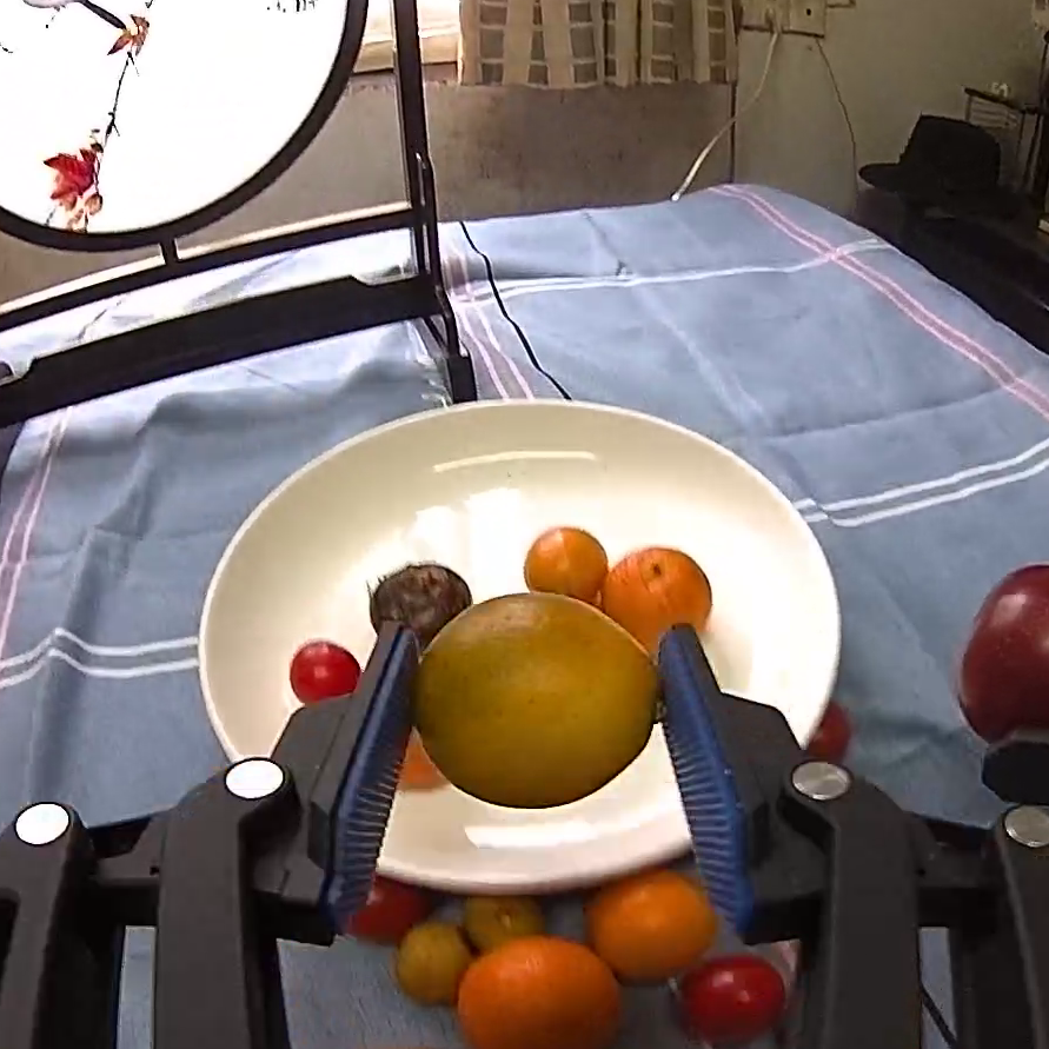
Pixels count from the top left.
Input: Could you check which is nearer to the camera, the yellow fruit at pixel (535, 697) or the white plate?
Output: the yellow fruit
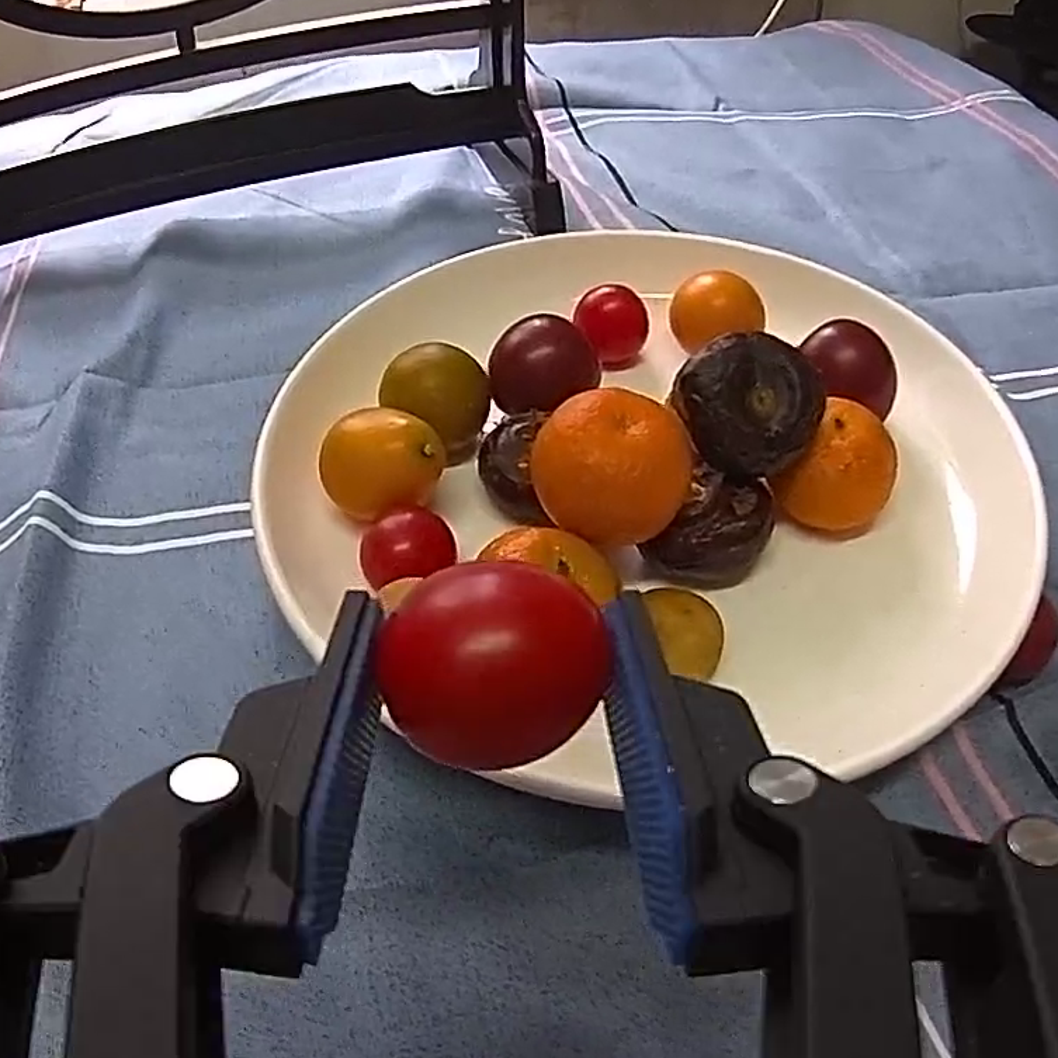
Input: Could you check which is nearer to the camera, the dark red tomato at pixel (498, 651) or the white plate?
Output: the dark red tomato
